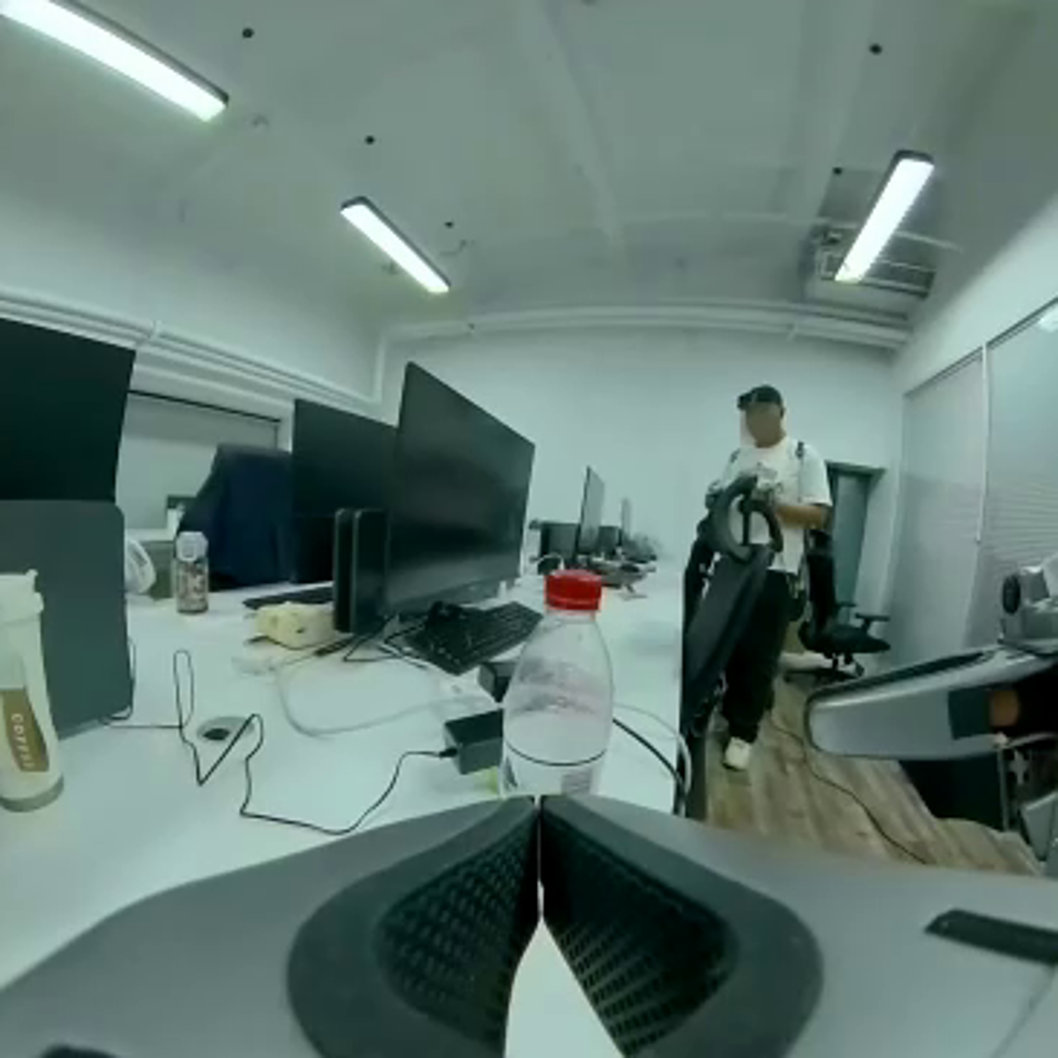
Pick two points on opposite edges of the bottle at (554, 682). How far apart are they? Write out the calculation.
Physical size ≈ 5.8 cm
Edge pixels: (510, 682), (611, 682)
Apparent size = 611 − 510 = 101 px
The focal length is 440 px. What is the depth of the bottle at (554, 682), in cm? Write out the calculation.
Depth = focal length × physical size / apparent size = 440 × 5.8 / 101 = 25.3 cm
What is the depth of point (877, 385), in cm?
289.5
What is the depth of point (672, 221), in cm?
258.1
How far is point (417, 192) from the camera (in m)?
2.42
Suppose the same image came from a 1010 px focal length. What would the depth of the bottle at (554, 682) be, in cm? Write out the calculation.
Depth = focal length × physical size / apparent size = 1010 × 5.8 / 101 = 58.0 cm
